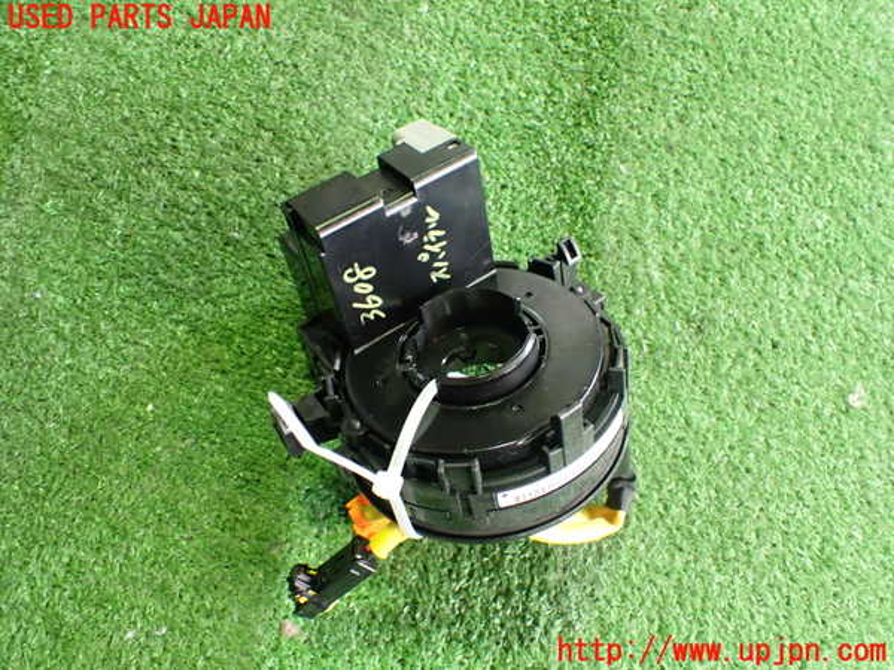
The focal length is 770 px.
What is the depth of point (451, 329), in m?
0.22
